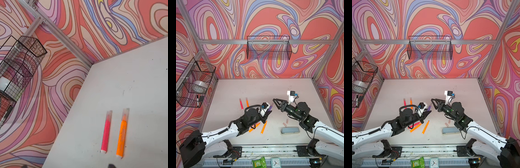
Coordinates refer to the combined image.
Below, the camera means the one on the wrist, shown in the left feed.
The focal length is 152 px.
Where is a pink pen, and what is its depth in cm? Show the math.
Pixel: (106, 133)
Endpoints: (103, 151), (110, 110)
Apparent span = √((110 − 103)² + (151 − 110)²) = 42 px
True span ≈ 13.3 cm
Distance = focal length × true span ÷ apparent span = 152 × 13.3 ÷ 42 = 48.1 cm
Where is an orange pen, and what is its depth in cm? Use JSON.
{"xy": [122, 133], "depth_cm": 42.2}
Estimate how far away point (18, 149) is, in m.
0.702
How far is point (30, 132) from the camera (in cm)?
73.4
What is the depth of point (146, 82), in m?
0.472
